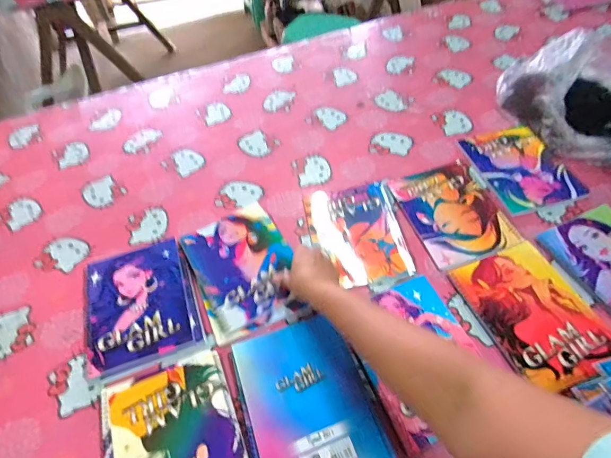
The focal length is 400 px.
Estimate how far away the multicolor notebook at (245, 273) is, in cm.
62.6
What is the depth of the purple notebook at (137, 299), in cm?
60.9
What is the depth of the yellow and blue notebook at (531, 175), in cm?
73.0
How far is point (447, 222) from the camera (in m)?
0.672
